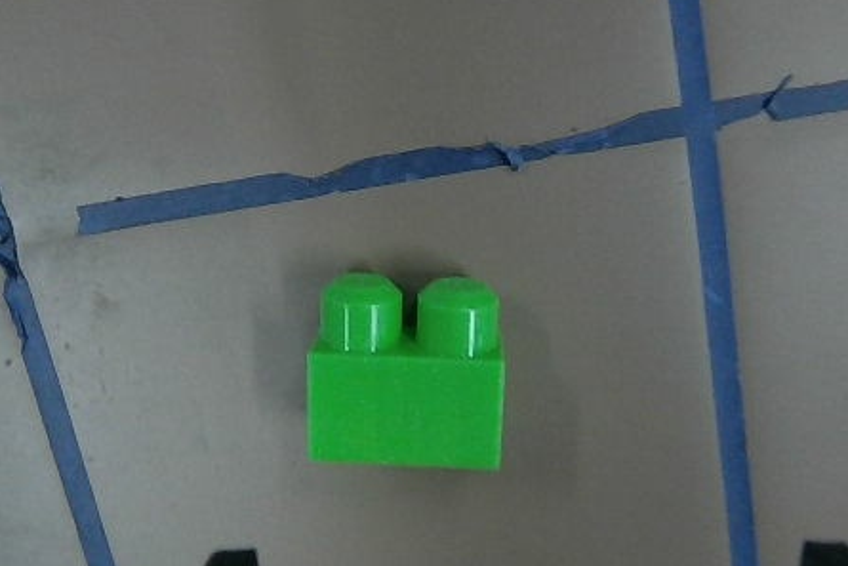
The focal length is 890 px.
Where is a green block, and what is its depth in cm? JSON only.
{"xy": [399, 399], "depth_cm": 28.0}
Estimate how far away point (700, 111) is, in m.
0.288
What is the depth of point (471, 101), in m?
0.288
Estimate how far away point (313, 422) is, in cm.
28.2
